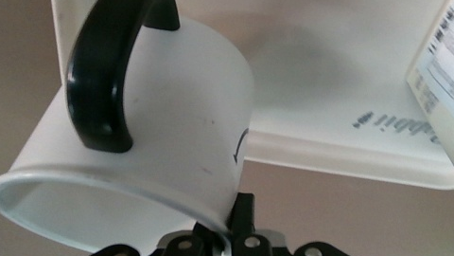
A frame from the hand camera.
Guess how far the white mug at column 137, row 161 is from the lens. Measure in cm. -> I'd say 11.7 cm.
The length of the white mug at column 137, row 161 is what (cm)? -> About 11.7 cm, I think.
